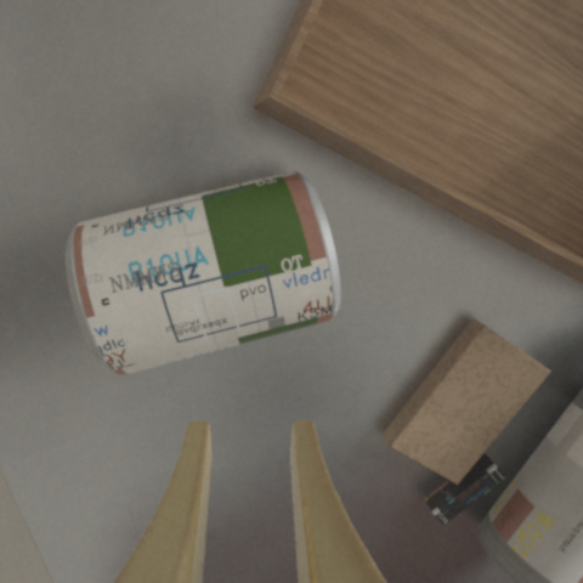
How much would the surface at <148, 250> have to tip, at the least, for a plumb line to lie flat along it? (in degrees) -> 52°
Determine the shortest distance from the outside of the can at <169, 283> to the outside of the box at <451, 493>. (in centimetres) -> 17cm
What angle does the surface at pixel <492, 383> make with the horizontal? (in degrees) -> 0°
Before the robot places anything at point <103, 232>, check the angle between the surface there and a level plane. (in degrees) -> 62°
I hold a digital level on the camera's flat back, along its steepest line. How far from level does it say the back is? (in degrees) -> 20°
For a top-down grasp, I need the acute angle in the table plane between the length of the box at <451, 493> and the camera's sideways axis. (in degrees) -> 39°
